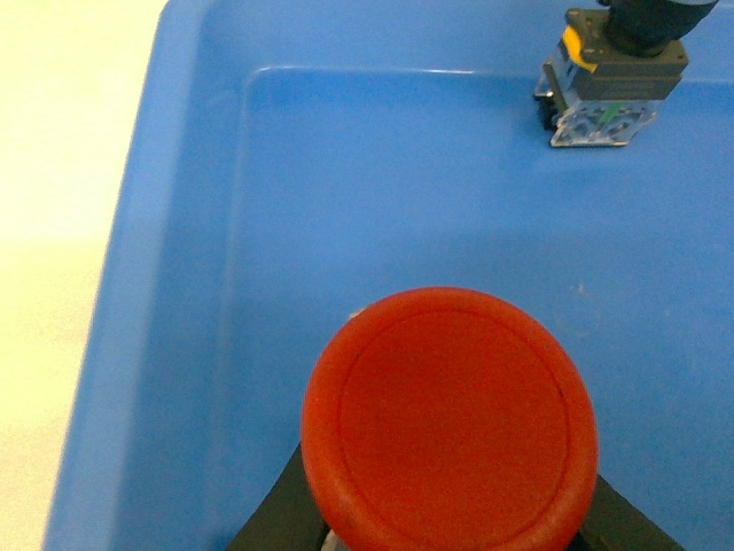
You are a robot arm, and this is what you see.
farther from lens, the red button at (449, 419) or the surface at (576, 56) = The surface at (576, 56)
